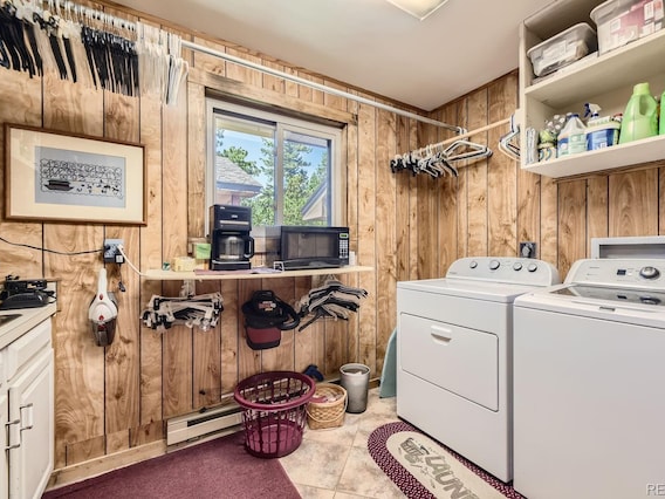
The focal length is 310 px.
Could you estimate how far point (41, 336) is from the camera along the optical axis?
1.36 metres

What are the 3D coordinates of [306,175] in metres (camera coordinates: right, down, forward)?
(-0.20, -0.59, 2.48)

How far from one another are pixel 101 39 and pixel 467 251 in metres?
2.50

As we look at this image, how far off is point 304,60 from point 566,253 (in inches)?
83.5

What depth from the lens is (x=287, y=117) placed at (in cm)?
230

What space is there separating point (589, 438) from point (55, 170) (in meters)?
2.59

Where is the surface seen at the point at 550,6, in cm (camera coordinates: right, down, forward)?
(112, -124, 154)

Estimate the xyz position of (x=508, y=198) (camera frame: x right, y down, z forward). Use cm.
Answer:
(128, -37, 221)

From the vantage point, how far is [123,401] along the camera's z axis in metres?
1.74

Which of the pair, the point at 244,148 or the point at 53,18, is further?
the point at 244,148

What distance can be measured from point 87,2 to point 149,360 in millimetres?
1885

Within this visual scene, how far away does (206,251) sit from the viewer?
6.11 ft

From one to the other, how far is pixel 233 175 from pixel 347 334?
1.45 metres

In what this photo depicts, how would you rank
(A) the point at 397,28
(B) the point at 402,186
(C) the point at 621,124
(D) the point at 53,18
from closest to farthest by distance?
(D) the point at 53,18 → (C) the point at 621,124 → (A) the point at 397,28 → (B) the point at 402,186

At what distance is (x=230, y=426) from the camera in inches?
77.2

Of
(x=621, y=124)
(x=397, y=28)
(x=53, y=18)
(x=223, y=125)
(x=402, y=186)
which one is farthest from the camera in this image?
(x=402, y=186)

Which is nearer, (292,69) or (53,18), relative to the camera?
(53,18)

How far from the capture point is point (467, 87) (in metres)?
2.40

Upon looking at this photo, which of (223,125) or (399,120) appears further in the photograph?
(399,120)

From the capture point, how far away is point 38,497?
130 cm

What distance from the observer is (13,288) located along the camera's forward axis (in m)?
1.45

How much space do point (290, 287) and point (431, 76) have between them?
6.07ft

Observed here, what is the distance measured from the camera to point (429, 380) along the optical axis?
1.80 meters
